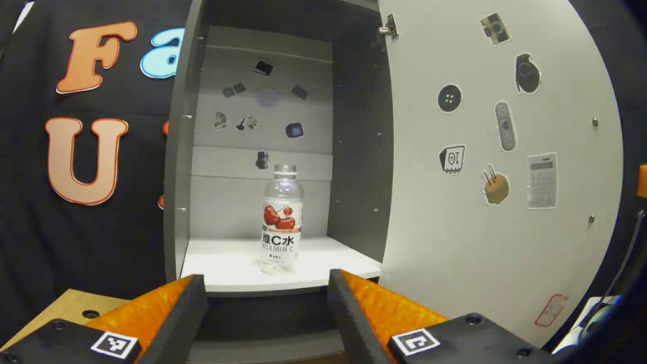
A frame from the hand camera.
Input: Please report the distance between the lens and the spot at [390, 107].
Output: It's roughly 0.469 m from the lens.
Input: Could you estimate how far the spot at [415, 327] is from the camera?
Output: Close to 0.095 m.
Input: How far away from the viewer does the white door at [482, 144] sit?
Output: Close to 0.288 m.
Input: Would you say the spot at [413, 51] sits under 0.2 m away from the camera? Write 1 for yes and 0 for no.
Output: 0
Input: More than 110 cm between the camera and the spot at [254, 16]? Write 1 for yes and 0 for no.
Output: 0
